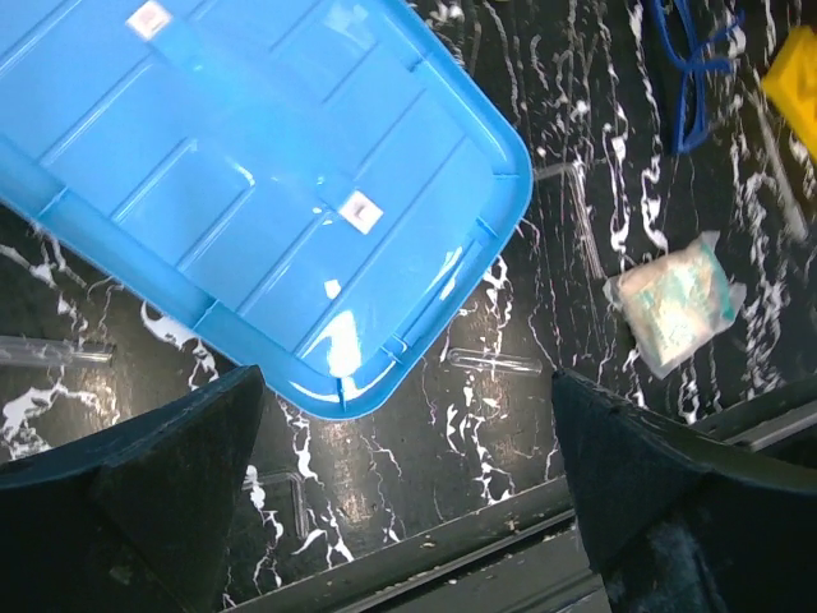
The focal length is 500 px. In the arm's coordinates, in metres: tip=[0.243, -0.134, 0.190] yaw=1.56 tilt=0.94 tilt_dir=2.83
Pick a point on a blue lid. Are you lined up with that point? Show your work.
Blue lid: at (287, 171)
Where the gripper would land if lowered vertically: (300, 343)
Error right in the image ≈ -0.010 m
Error up in the image ≈ 0.104 m
Image right, in the arm's axes = (cos(yaw), sin(yaw)) = (cos(1.56), sin(1.56)) = (0.011, 1.000)
Image up, in the arm's axes = (-sin(yaw), cos(yaw)) = (-1.000, 0.011)
Move = error right · image right + error up · image up = -0.010 · (0.011, 1.000) + 0.104 · (-1.000, 0.011) = (-0.104, -0.009) m
Goal = tip + move = (0.243, -0.134) + (-0.104, -0.009) = (0.139, -0.143) m
Distance to move = √((-0.104)² + (-0.009)²) = 0.104 m
Lined up (within 0.02 m)? 0.104 ≥ 0.02, so no
